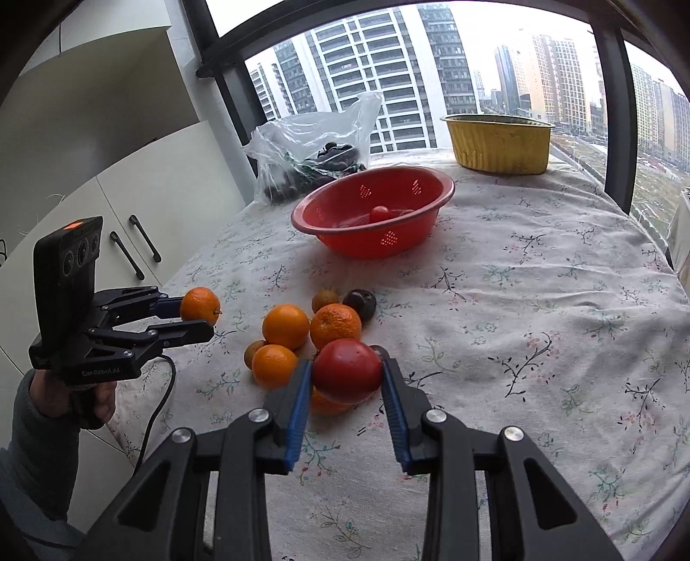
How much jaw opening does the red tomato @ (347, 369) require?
About 3.1 centimeters.

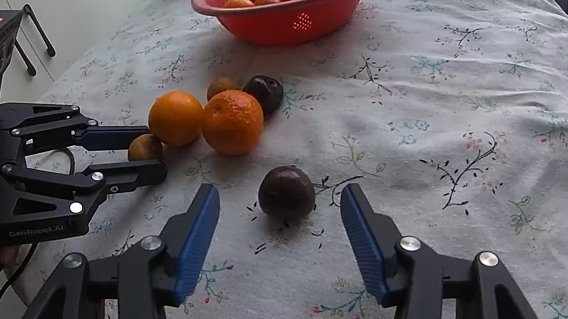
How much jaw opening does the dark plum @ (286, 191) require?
About 2.8 centimeters.

